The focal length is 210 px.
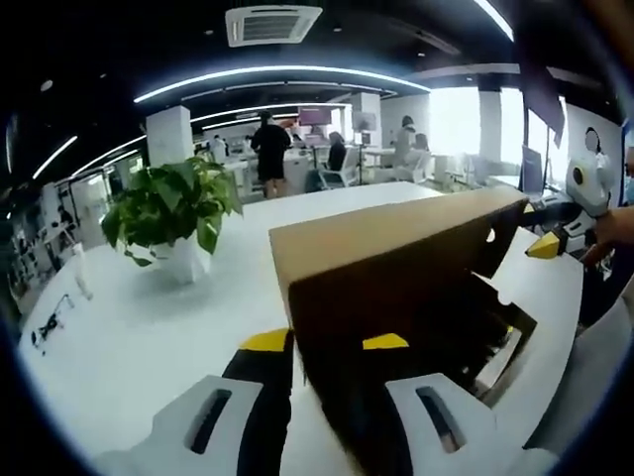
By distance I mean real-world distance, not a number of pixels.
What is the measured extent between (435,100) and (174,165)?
6157 millimetres

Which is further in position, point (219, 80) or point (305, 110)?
point (219, 80)

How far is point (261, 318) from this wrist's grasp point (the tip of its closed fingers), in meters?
0.271

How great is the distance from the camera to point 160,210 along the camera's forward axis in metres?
0.308

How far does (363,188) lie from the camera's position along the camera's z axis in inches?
43.50

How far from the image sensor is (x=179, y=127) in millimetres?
3692

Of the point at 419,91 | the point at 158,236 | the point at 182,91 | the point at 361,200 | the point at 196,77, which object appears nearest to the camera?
the point at 158,236

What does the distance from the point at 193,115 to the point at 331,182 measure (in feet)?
17.172

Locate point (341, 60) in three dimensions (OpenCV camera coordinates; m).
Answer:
(0.353, -3.727, 3.287)

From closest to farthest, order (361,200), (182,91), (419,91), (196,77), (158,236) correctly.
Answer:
(158,236) < (361,200) < (196,77) < (182,91) < (419,91)

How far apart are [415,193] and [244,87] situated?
5.028m

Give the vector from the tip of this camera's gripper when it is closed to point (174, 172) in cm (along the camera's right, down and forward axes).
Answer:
(-27.6, -17.0, 17.9)

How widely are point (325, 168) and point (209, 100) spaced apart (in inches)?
172.95

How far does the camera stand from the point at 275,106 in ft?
18.320

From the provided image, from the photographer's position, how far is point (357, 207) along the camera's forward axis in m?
0.840

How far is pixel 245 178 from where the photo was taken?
3.035 metres

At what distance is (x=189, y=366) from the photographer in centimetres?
23.9

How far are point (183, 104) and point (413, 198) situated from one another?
19.455 ft

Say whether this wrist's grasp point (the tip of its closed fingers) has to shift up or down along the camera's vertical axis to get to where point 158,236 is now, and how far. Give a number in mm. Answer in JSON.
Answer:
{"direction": "up", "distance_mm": 50}

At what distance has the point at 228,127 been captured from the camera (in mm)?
5476

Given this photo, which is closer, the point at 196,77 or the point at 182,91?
the point at 196,77

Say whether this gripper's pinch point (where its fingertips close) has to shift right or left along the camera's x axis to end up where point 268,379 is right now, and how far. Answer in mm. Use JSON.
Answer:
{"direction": "left", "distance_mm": 19}

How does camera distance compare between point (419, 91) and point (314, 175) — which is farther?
point (419, 91)

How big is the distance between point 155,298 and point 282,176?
8.538ft

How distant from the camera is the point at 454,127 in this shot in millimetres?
3947

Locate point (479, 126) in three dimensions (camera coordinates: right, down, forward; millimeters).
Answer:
(3576, -2530, 3324)

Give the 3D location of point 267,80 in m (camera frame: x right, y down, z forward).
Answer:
(-1.368, -3.747, 3.894)
